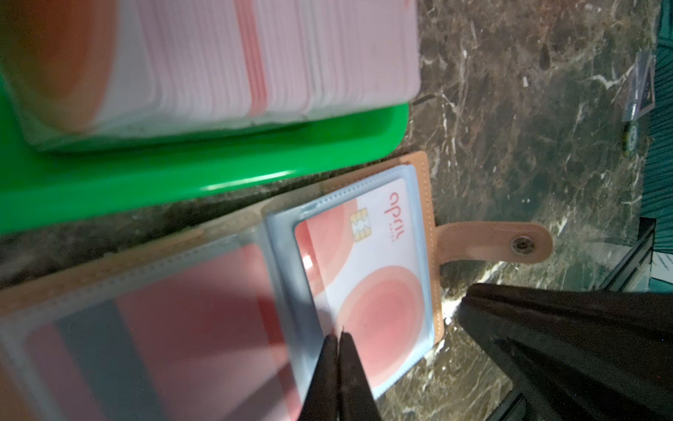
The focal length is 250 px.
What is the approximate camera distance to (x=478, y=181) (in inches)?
5.98

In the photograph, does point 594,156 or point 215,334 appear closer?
point 215,334

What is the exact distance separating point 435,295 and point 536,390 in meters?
0.047

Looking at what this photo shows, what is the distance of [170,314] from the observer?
7.0 cm

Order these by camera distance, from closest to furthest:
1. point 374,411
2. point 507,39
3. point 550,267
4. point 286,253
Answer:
point 374,411
point 286,253
point 507,39
point 550,267

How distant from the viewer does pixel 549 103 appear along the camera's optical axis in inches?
7.21

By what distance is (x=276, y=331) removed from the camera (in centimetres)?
8.6

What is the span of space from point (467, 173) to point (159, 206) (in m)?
0.149

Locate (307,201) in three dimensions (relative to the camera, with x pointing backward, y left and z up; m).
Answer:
(-0.087, 0.010, 0.003)

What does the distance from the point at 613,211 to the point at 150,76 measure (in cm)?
42.5

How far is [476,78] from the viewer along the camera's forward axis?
13.9 centimetres

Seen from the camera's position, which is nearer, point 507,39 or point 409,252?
point 409,252

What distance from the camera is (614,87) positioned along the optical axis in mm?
241

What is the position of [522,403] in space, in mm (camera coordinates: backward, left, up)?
(-219, -162, -157)

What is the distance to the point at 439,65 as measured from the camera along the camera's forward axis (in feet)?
0.405

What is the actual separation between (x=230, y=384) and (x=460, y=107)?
0.156m

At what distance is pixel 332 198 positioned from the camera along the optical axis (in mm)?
89

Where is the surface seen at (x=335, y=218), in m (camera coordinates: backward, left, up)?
(-0.090, 0.000, -0.003)

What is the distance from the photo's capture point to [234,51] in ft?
0.132

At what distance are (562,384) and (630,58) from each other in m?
0.339

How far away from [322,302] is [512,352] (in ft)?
0.260

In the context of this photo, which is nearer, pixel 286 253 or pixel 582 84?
pixel 286 253

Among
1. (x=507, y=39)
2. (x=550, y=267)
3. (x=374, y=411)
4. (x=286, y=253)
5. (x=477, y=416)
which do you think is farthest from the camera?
(x=550, y=267)
